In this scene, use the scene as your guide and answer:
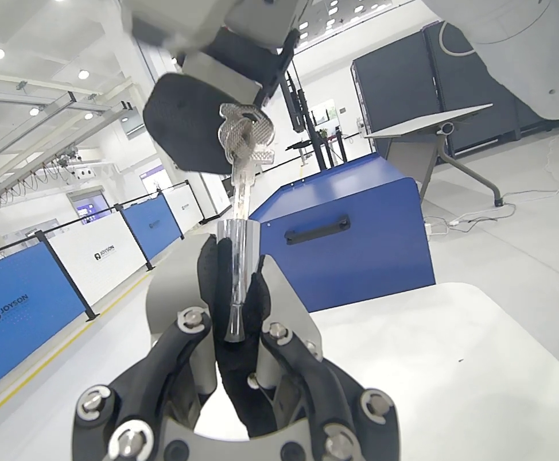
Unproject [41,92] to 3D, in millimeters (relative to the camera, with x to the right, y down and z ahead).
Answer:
(-4109, -2465, 4294)

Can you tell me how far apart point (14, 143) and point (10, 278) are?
3.826 metres

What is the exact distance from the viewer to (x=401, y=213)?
1.950 ft

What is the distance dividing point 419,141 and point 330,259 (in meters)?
2.212

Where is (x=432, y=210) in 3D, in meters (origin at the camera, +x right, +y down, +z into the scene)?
(1.393, -0.177, 2.742)

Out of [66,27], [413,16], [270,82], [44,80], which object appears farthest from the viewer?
[413,16]

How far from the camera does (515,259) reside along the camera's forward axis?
5.363ft

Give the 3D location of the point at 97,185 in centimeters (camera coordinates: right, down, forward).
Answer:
(-401.5, -103.3, 564.8)

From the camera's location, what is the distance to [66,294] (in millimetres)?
2828

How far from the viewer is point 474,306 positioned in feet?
1.614

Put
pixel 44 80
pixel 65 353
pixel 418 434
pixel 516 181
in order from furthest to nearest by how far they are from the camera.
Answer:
pixel 44 80, pixel 516 181, pixel 65 353, pixel 418 434

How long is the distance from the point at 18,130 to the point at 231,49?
6087 mm

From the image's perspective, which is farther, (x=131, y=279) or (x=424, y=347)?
(x=131, y=279)

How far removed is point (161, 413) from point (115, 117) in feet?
21.466

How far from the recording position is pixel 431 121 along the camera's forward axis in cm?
222.1

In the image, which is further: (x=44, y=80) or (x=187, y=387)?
(x=44, y=80)

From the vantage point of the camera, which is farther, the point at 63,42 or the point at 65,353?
the point at 63,42

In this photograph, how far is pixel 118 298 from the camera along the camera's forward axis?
3.407 meters

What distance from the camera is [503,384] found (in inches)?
13.27

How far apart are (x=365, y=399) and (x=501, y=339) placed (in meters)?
0.460

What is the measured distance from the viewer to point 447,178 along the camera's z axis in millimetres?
3462

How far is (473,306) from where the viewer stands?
493mm

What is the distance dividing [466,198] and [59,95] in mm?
6268
